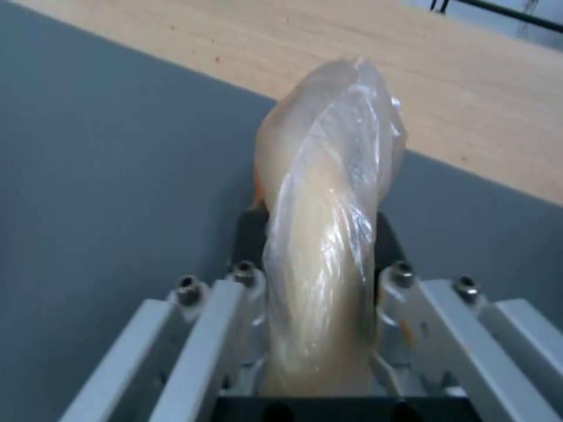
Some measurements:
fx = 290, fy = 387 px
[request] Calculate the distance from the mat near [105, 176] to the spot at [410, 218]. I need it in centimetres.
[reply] 17.1 centimetres
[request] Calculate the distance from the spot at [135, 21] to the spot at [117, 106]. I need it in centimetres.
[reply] 9.1 centimetres
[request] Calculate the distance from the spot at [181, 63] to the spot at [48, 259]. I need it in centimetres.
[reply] 13.8 centimetres
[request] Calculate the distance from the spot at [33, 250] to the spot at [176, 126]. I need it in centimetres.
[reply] 8.7 centimetres
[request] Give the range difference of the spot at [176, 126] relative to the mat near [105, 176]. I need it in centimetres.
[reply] 2.7 centimetres
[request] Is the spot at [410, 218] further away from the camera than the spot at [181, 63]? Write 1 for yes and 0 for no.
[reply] 0
